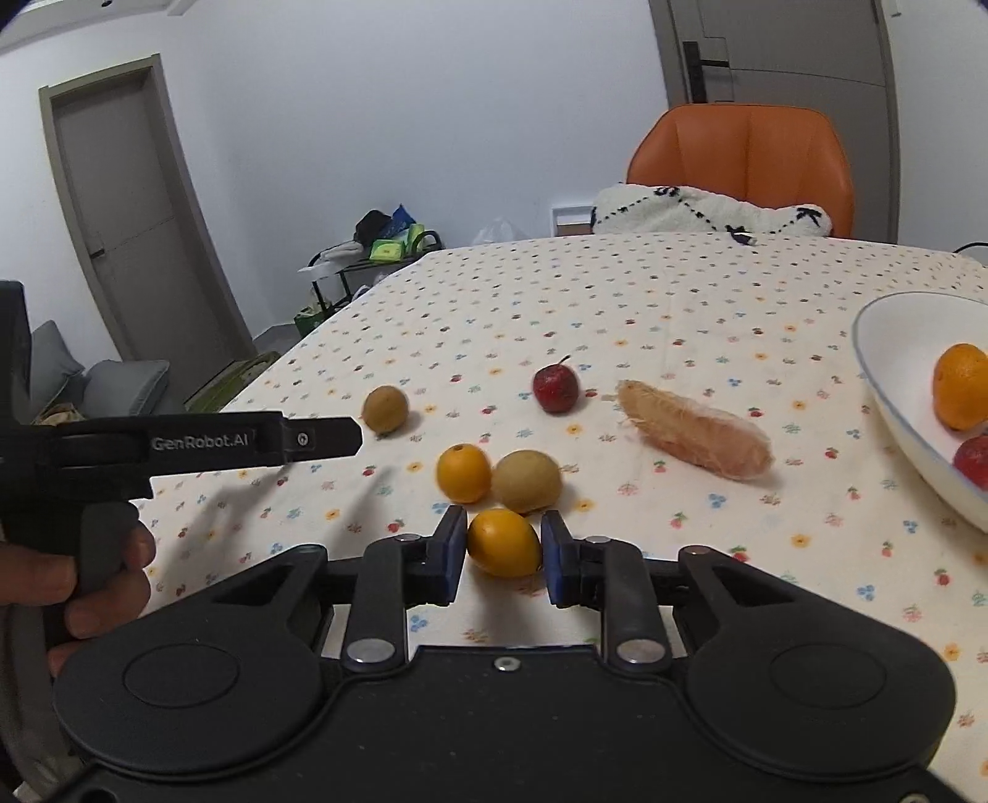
Tell me the distance between the camera and the orange fruit located at <461, 467>. (in inches) Round it.
=> Estimated at 8 inches.
To pick up the brown fruit located at <386, 405>, how wide is it across in inches? Round it.
=> I'd put it at 1 inch.
Camera distance of the brown fruit located at <386, 405> in inches? Round it.
=> 10 inches, roughly.
If I'm looking through this camera, how far away is the white plate located at <900, 335> in inches? Round it.
=> Its depth is about 7 inches.
